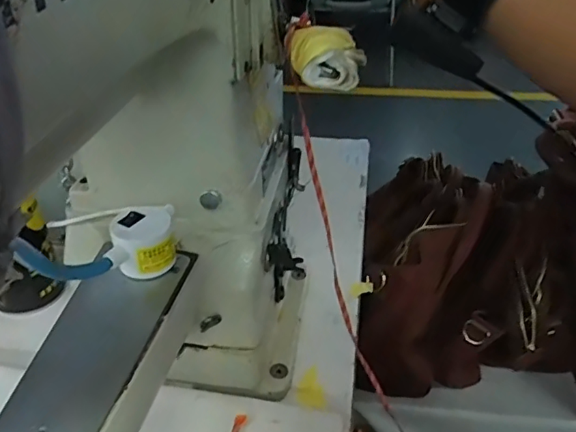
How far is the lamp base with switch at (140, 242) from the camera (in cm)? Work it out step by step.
Edges: (140, 206), (140, 279)
True span ≈ 4.6 cm
Span in the image = 279 - 206 = 73 px
Focal length ≈ 510 px
Depth = focal length * true span / span in the image = 510 * 4.6 / 73 = 32.1 cm
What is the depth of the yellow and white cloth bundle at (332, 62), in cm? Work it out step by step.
Edges: (290, 59), (366, 59)
True span ≈ 4.4 cm
Span in the image = 366 - 290 = 76 px
Depth = focal length * true span / span in the image = 510 * 4.4 / 76 = 29.5 cm
